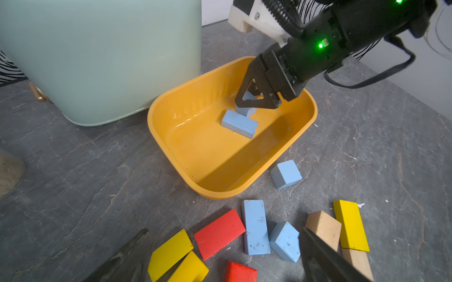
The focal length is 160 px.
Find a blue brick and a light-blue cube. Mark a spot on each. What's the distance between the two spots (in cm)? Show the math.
Blue brick: at (256, 234), depth ≈ 20.1 cm
Light-blue cube: at (284, 173), depth ≈ 23.1 cm
Difference across the image ≈ 8.2 cm
Depth difference = 23.1 - 20.1 = 3.0 cm
Straight-line distance = √(difference across the image² + depth difference²) = √(8.2² + 3.0²) = 8.7 cm
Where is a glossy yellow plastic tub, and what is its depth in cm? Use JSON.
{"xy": [219, 160], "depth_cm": 25.3}
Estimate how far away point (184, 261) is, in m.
0.177
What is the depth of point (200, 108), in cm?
28.7
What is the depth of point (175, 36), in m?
0.212
